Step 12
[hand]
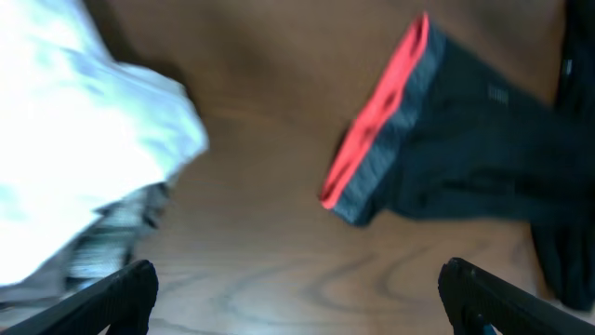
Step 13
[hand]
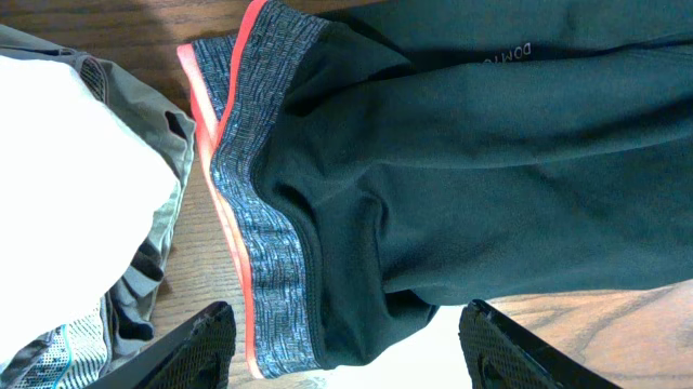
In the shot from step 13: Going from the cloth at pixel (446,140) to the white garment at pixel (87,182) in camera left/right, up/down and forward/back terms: 15.8 cm left, 2.6 cm down and 7.0 cm back.
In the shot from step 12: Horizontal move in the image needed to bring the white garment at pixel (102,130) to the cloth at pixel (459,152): right.
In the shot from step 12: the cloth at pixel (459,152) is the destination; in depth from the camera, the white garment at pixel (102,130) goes farther
